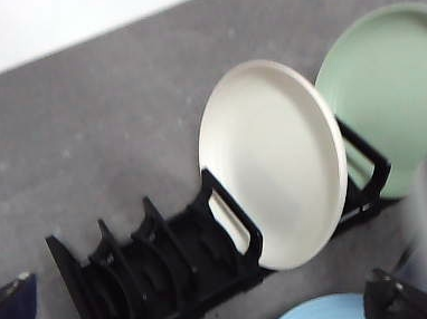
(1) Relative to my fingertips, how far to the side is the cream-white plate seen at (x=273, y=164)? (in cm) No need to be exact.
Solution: right: 7 centimeters
